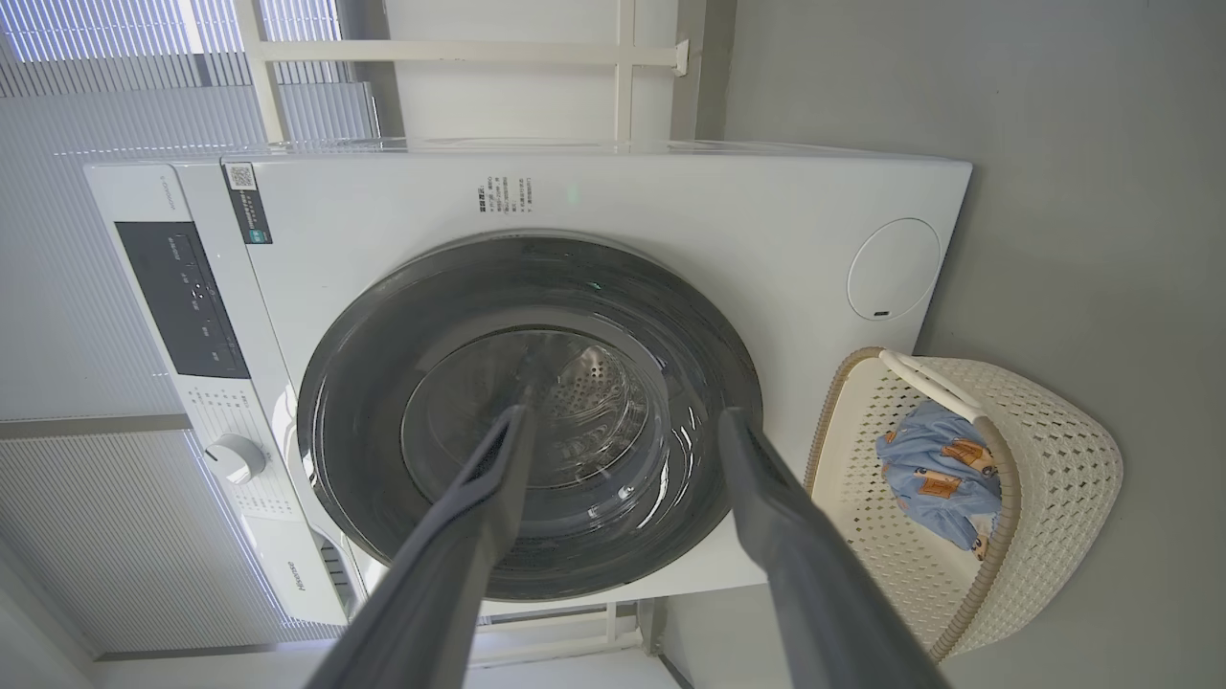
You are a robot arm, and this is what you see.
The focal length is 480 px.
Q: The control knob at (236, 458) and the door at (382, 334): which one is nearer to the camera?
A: door
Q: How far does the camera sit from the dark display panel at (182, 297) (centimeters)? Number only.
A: 40.5
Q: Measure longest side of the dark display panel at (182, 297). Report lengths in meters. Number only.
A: 0.145
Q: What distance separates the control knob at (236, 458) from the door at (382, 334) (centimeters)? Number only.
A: 23.1
